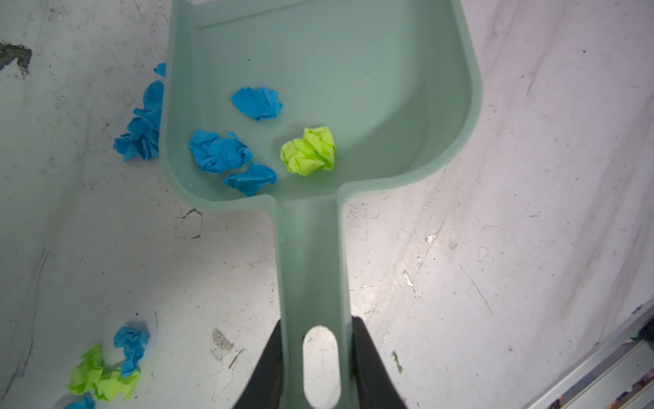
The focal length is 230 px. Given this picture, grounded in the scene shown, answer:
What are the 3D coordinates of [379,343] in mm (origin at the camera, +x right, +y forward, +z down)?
(44, 175, 101)

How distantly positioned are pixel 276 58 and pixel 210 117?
51 mm

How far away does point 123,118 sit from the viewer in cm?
16.8

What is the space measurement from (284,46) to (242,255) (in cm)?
13.4

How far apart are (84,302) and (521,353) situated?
33.4 centimetres

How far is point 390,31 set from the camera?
12.9cm

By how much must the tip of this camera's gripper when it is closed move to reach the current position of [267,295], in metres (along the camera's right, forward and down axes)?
(-0.040, 0.079, 0.015)

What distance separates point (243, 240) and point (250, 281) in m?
0.029

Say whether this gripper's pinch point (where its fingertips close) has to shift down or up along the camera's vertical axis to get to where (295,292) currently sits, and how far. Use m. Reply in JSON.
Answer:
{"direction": "up", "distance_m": 0.022}

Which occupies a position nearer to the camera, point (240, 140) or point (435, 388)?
point (240, 140)

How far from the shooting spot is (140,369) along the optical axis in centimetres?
17.4

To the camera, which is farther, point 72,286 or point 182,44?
point 72,286

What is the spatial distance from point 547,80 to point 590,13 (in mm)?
54

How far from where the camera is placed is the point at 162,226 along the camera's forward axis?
17.1cm

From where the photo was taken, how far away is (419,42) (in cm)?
12.2

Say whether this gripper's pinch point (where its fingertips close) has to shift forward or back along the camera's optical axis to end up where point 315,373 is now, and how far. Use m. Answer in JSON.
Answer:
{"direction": "back", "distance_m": 0.027}

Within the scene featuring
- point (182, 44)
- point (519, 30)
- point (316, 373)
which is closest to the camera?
point (316, 373)

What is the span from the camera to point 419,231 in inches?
6.79

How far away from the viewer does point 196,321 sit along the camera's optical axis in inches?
6.83

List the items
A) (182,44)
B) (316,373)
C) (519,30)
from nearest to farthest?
1. (316,373)
2. (182,44)
3. (519,30)

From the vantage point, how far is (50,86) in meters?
0.167

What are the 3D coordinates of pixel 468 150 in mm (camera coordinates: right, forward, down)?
(109, 171, -35)

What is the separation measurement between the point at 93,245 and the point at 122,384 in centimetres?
9.4

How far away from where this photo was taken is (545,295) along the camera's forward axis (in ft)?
0.573

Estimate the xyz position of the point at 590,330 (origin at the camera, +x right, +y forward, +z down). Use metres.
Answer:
(0.206, 0.176, 0.092)

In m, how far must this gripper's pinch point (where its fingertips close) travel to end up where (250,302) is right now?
0.097
